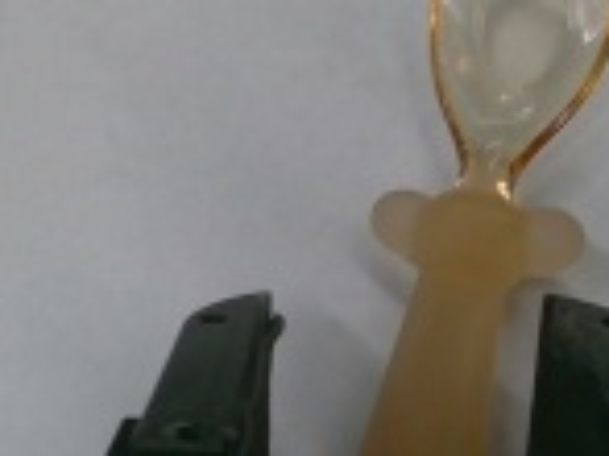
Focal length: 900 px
Quick one: depth of the amber plastic spoon located at (524, 31)? A rough figure will do.
Answer: About 138 mm
How long would a straight line from the amber plastic spoon located at (524, 31) to the surface at (379, 31) be? A rough figure will do.
Answer: About 22 mm
how far away is the surface at (200, 26) from the camera in this shot
A rough figure will do.
Answer: About 144 mm
Depth to the surface at (519, 47), please. A rough figure will do.
Answer: About 137 mm
The surface at (200, 26) to the surface at (524, 6), how far? A rough figure will do.
Answer: About 50 mm
The surface at (113, 84) is how far from the surface at (387, 134)? A rough figure will do.
Answer: About 43 mm
How far away does the surface at (113, 84) sit from the point where this was shot? A rough figure will do.
Answer: About 141 mm
